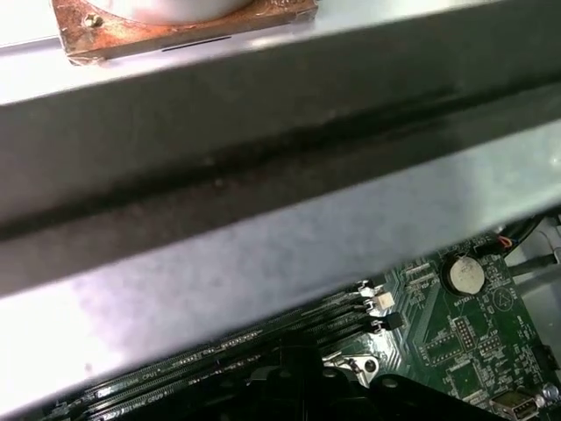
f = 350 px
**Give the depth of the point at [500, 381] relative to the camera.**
17.7 cm

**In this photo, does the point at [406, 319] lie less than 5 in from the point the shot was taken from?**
no

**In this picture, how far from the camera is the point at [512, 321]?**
18.6 cm

